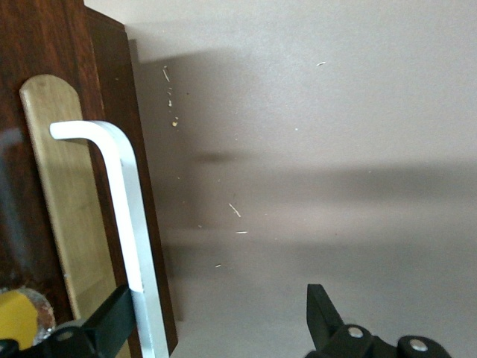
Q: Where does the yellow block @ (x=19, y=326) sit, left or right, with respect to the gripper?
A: left
